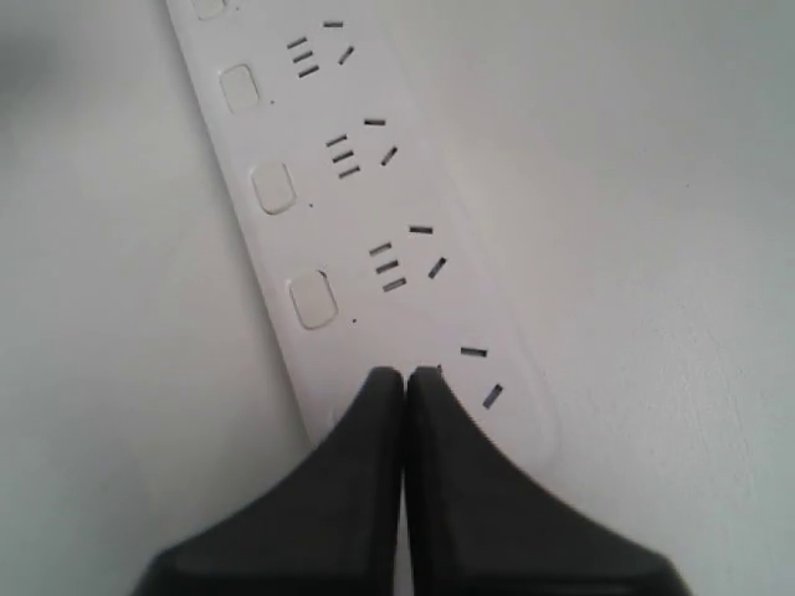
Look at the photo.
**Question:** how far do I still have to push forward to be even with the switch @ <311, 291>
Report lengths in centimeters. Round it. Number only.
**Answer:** 8

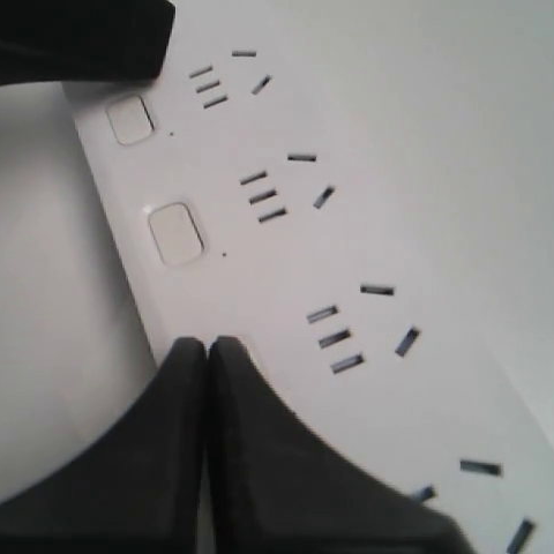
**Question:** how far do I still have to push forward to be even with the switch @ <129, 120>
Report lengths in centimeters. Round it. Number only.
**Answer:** 6

